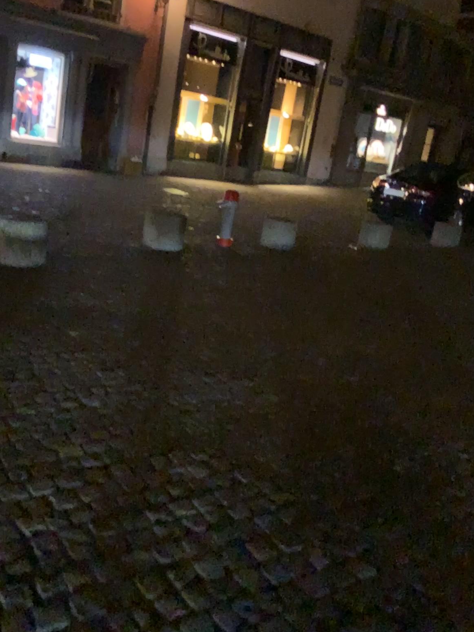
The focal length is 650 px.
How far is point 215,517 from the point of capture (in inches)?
91.9

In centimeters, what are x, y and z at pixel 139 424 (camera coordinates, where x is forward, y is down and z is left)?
(295, 49, 44)

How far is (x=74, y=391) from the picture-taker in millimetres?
3191

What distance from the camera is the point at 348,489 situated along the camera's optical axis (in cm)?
268

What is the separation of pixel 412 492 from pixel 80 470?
4.41ft

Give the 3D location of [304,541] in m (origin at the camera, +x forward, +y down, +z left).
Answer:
(2.28, 0.77, -0.23)

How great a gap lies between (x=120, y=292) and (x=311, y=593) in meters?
3.29

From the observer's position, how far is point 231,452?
2.82 meters

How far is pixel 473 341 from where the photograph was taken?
16.4ft

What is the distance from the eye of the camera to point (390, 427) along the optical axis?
3.34 metres

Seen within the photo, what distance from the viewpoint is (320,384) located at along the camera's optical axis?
150 inches

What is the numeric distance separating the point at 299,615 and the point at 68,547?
73 centimetres

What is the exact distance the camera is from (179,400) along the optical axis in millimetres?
3280

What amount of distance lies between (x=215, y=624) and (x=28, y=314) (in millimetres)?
2782

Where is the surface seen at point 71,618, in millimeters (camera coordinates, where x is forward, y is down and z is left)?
(1773, 809, 444)

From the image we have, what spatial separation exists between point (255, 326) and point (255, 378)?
104 centimetres

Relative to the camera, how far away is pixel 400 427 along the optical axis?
11.0 feet
